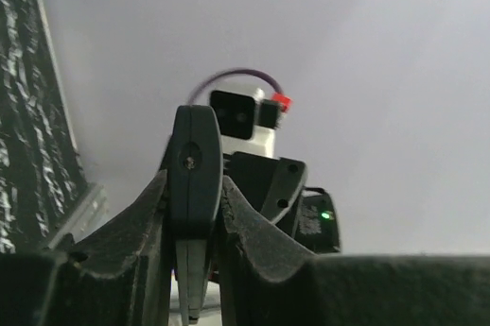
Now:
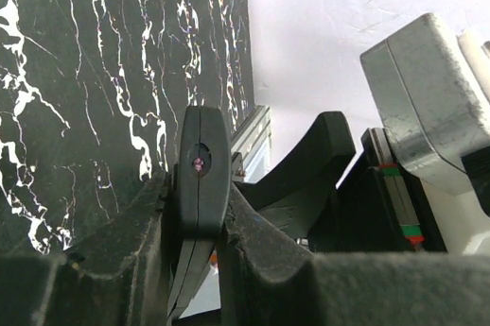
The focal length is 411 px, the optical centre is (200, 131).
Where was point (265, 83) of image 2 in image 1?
[94, 162]
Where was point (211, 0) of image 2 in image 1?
[13, 95]
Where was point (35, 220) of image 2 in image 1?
out of view
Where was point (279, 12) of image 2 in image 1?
[95, 96]
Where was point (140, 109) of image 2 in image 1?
out of view
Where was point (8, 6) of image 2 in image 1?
out of view
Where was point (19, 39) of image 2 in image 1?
out of view
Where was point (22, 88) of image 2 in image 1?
out of view
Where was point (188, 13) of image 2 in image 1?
out of view
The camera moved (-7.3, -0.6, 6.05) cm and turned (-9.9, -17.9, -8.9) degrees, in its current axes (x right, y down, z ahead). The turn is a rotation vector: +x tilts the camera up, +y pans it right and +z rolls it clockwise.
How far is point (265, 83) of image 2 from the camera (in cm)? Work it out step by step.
Same point in image 1: (94, 162)
Lens distortion: small
Without the rotation = (94, 162) rotated by (9.9, 17.9, 8.9) degrees = (226, 84)
Disparity in x = 226 - 265 = -39 px
Pixels from centre = 226 - 200 = 26 px
Depth = (focal length × move right - pixels from centre × move ahead) / disparity = (411 × (-7.3) - 26 × 6.05) / (-39) = (-3000.3 - 157.3) / (-39) = -3157.6 / (-39) = 81.0 cm
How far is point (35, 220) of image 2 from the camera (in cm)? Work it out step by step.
Same point in image 1: out of view, so can't triangulate
Depth ≈ 27.3 cm
